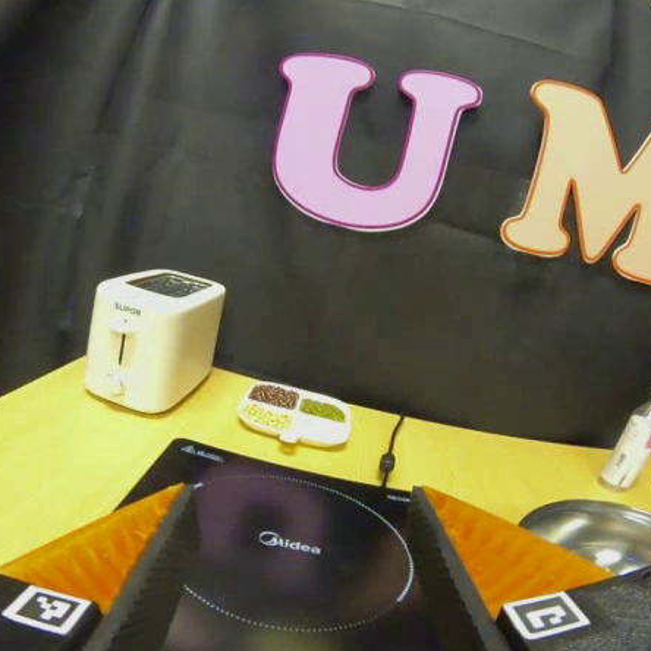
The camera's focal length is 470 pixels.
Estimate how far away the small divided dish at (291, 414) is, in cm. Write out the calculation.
True size ≈ 15.9 cm
Edge pixels: (239, 402), (350, 430)
Apparent size = √((350 − 239)² + (430 − 402)²) = 114 px
Distance = focal length × true size / apparent size = 470 × 15.9 / 114 = 65.6 cm
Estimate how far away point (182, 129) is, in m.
0.74
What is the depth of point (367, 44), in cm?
67.3
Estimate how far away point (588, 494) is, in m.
0.52
